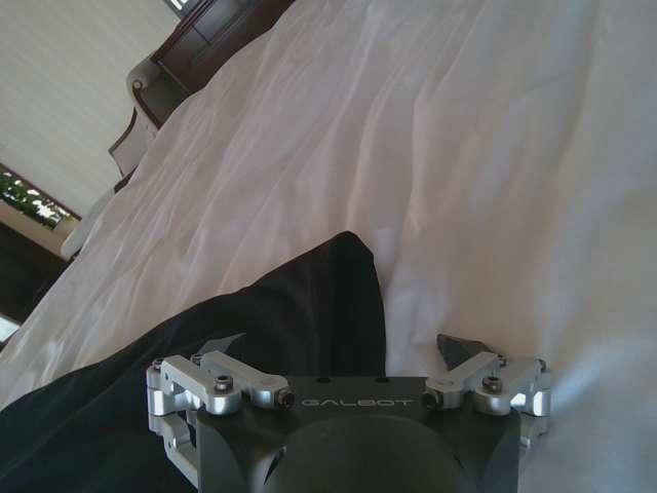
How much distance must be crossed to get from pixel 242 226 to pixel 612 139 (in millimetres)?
327

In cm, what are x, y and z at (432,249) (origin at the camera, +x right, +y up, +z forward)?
(6.4, 0.1, 23.8)

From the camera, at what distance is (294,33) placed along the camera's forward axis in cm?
92.5

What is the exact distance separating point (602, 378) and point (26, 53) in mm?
4322

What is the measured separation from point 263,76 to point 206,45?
2.33m

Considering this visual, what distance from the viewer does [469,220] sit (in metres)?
0.23

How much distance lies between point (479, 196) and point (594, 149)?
2.34 inches

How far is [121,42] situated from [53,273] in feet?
8.85

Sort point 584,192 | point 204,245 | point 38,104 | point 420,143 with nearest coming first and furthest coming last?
point 584,192 → point 420,143 → point 204,245 → point 38,104

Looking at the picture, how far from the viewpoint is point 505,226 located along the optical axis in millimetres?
212

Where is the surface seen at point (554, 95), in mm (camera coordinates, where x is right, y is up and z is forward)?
(133, 90, 231)

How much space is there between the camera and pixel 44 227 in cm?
466.8

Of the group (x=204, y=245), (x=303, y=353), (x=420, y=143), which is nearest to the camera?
(x=303, y=353)

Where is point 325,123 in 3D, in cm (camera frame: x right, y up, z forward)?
(0.2, 14.3, 45.5)

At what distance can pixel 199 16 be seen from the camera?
2.69m

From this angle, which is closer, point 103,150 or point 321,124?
point 321,124

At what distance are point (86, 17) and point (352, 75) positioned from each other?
140.89 inches

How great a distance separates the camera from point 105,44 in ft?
10.54

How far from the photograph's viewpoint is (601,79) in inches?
8.51

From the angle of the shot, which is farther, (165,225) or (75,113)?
(75,113)

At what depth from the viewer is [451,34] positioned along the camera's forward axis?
0.35 metres

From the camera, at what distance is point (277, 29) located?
3.780 feet

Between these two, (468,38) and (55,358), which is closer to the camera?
(468,38)
